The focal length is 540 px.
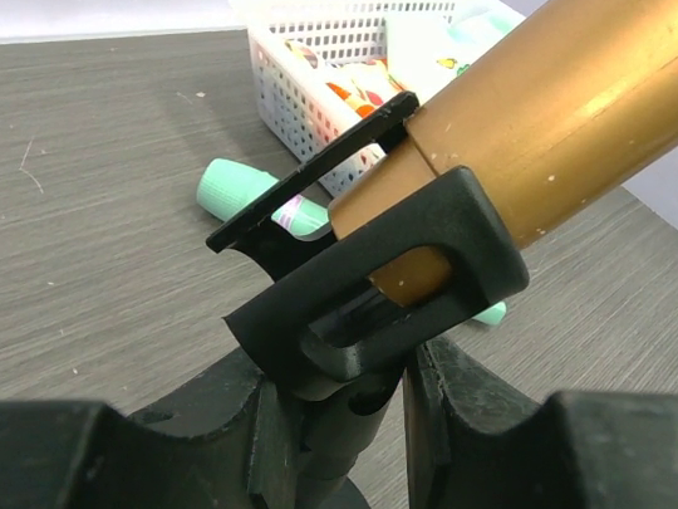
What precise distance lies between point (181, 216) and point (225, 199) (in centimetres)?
4.2

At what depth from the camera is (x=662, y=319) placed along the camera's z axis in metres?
0.47

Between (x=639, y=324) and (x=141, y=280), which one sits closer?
(x=141, y=280)

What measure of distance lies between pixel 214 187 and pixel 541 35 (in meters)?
0.31

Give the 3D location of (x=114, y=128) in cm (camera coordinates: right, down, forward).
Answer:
(-17.7, -10.0, 43.6)

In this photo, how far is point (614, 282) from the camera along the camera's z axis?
1.584ft

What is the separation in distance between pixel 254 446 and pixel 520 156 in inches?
2.15

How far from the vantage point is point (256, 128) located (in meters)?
0.49

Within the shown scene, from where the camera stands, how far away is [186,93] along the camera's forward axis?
49.5 cm

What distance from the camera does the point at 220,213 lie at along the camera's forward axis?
380mm

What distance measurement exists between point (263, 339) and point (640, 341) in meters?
0.45

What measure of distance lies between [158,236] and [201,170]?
3.17 inches

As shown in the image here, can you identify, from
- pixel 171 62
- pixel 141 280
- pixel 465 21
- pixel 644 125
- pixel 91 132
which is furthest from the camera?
pixel 465 21

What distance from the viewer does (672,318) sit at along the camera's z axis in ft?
1.54

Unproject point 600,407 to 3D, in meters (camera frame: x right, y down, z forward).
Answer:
(0.017, 0.010, 0.033)

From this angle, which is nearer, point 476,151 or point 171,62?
point 476,151

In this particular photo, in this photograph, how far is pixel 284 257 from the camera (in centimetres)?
10.8

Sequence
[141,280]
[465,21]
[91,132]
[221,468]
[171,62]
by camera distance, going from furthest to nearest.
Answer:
[465,21] → [171,62] → [91,132] → [141,280] → [221,468]

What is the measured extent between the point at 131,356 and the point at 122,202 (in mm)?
125

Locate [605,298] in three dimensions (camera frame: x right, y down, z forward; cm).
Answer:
(23.4, 3.9, 46.4)

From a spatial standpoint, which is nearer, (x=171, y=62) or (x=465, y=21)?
(x=171, y=62)

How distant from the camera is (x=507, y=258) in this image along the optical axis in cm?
7.7

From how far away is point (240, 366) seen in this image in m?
0.10
